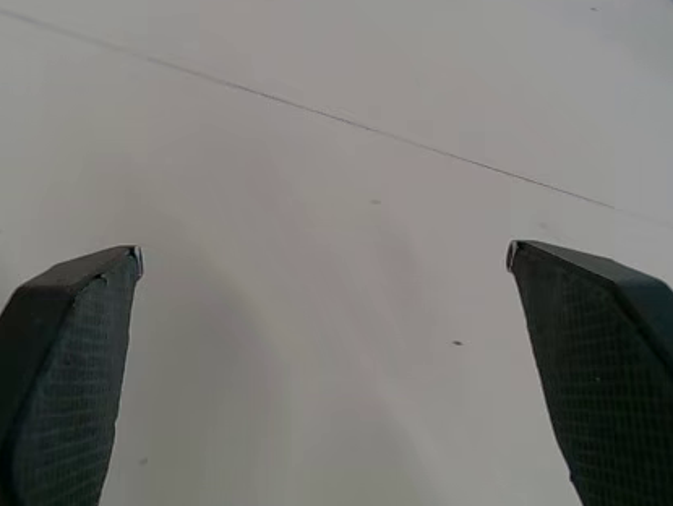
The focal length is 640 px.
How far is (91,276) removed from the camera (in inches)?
3.18

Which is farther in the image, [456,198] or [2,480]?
[456,198]

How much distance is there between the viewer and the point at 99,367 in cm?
7.9

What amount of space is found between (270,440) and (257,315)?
1.33 inches

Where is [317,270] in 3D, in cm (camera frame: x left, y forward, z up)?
(0.5, 17.3, -0.5)

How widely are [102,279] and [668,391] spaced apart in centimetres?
6.7

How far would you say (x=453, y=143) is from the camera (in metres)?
0.260

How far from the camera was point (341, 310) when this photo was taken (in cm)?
16.4

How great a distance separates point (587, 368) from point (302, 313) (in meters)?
0.088

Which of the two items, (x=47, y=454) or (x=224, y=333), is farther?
(x=224, y=333)

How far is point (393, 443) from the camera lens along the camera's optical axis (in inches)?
5.46

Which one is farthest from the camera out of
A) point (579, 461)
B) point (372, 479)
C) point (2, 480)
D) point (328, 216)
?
point (328, 216)

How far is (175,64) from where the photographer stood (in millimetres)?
227

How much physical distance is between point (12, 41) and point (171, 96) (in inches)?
2.19

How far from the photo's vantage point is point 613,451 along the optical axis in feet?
0.243

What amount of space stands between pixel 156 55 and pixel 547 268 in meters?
0.180

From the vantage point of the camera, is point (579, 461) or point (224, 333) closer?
point (579, 461)

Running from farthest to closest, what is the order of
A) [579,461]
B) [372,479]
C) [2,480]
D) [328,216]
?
[328,216], [372,479], [579,461], [2,480]

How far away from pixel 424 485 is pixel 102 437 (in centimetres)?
7.5

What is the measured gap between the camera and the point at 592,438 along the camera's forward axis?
3.10 inches

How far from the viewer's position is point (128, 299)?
0.314ft

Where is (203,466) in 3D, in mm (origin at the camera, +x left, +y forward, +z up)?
(24, 116, -39)

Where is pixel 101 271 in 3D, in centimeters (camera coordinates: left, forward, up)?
(3.2, 8.4, -0.3)
